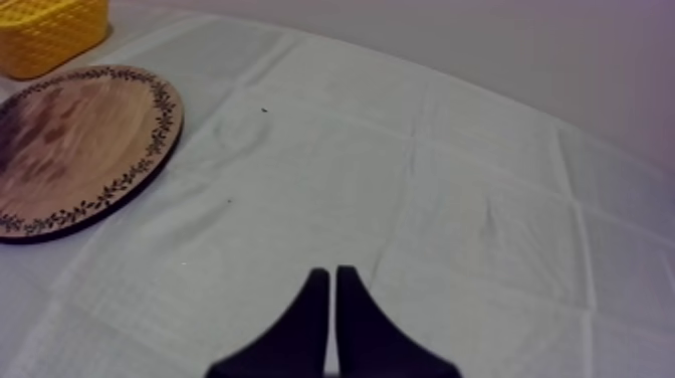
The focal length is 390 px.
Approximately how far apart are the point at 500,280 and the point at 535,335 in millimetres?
61

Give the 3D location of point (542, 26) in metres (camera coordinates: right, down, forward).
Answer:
(0.295, -0.249, 0.504)

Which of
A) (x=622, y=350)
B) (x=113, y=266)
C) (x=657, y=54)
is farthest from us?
(x=657, y=54)

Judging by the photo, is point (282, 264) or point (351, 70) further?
point (351, 70)

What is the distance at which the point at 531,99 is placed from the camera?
0.575 m

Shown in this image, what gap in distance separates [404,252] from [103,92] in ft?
1.225

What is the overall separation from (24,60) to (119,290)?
38.6cm

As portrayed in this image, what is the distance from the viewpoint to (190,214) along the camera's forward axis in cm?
30.5

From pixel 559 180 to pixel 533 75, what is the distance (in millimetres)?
195

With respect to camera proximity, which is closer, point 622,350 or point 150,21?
point 622,350

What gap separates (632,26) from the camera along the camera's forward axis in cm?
46.3

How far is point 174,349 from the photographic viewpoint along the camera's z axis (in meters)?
0.227

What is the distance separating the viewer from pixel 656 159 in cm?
56.9

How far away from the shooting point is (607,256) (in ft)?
1.246

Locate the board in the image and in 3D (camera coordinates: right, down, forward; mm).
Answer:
(70,142), at (-281, -49, 320)

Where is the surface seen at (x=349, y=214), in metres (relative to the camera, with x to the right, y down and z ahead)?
(0.000, 0.021, 0.345)

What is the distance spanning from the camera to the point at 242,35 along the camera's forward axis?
21.20 inches

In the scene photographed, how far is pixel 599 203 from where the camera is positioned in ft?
1.458
